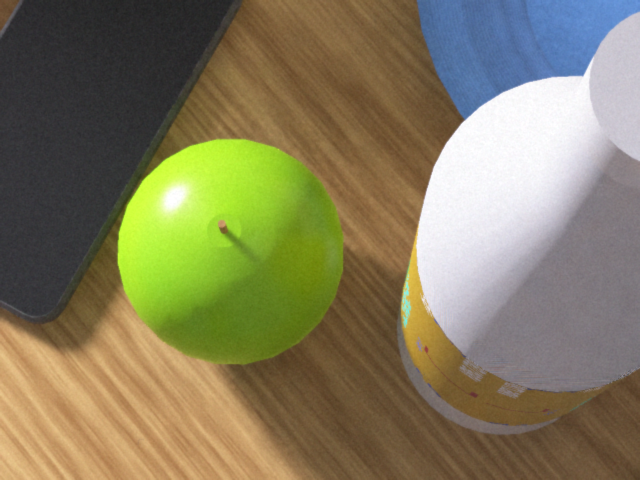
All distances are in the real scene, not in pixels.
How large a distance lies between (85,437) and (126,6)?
6.34 inches

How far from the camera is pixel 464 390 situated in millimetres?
472

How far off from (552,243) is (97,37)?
0.948ft

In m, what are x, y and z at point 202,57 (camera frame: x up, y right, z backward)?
(0.068, -0.044, -0.583)

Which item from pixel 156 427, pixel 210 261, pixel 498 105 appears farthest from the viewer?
pixel 156 427

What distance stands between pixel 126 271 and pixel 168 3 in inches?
4.66

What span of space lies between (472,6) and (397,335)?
125 mm

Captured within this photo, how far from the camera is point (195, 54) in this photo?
1.911ft

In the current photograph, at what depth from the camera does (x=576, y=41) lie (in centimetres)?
58.6

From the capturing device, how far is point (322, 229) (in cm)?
51.8

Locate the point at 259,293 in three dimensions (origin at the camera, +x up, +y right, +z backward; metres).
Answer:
(-0.017, -0.020, -0.506)

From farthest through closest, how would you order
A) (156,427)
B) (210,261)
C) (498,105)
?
(156,427) → (210,261) → (498,105)

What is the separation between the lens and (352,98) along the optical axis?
0.59 metres

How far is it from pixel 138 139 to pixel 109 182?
19 millimetres

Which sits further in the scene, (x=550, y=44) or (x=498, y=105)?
(x=550, y=44)

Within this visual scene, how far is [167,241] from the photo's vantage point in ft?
1.67

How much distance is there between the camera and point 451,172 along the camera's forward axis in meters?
0.38

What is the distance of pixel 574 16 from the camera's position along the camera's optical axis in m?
0.59

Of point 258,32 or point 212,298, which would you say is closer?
point 212,298

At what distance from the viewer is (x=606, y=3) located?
0.59 meters

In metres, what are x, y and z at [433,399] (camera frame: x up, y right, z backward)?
(-0.055, 0.039, -0.543)

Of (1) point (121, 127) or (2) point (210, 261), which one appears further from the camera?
(1) point (121, 127)

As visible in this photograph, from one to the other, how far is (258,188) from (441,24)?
11.1cm
